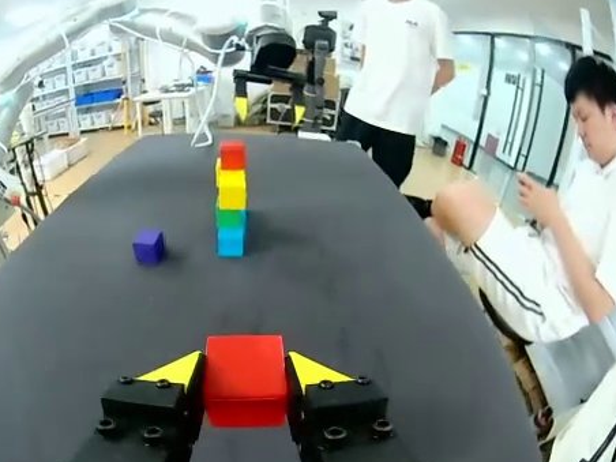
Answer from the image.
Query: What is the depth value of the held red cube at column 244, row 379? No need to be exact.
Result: 0.09 metres
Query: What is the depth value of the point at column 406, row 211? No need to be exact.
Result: 0.52 metres
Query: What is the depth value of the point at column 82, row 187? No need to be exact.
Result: 0.45 metres
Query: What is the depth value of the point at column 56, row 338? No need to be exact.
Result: 0.19 metres
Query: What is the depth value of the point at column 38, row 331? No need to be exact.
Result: 0.18 metres
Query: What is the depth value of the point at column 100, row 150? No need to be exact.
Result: 2.84 metres
